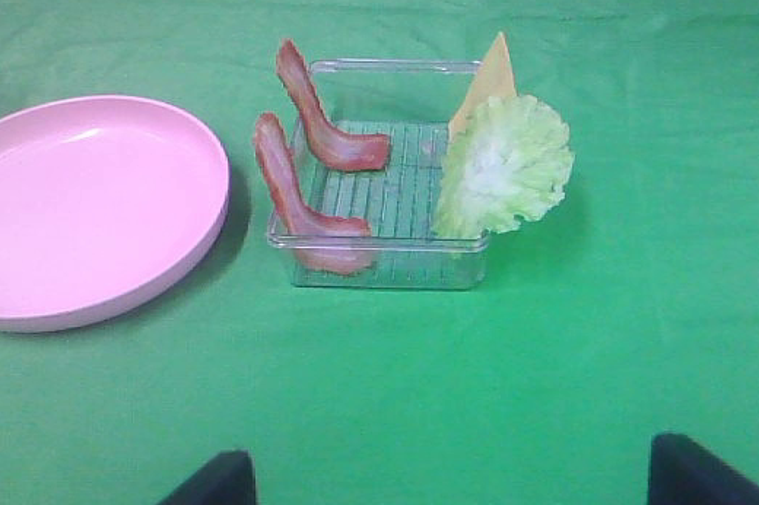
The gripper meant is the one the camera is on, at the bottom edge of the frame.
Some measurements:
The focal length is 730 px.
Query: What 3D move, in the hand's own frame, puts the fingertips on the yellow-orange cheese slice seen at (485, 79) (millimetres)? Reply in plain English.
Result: The move is 39 mm right, 36 mm up and 424 mm forward.
